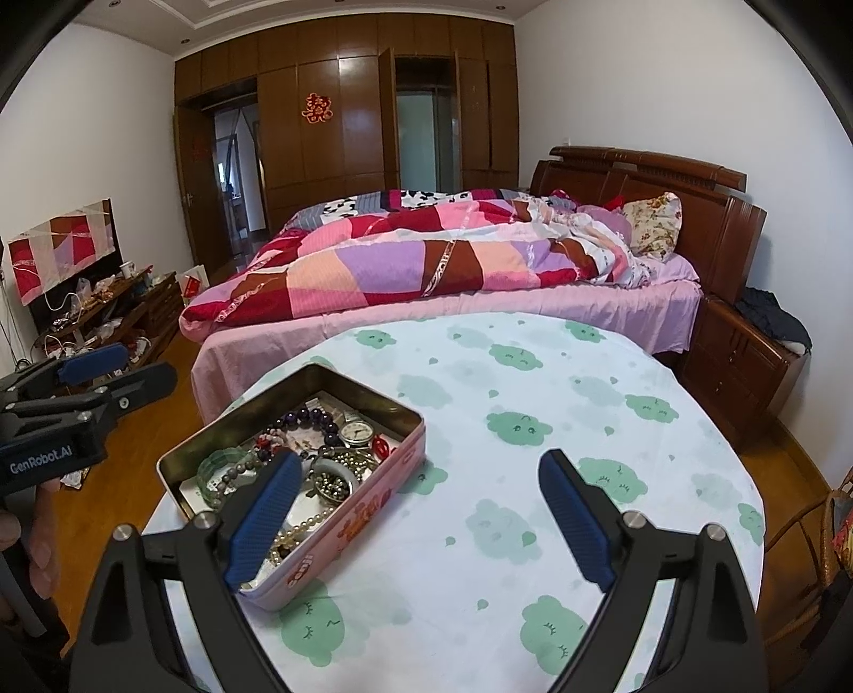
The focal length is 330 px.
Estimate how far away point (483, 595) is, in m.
0.17
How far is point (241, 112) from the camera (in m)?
2.64
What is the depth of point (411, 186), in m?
3.52
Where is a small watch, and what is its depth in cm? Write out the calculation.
Pixel: (356, 434)
Endpoints: (338, 433), (374, 433)
Span in the image = 374 - 338 = 36 px
Physical span: about 3.3 cm
Distance from the camera = focal length * physical span / span in the image = 330 * 3.3 / 36 = 30.2 cm
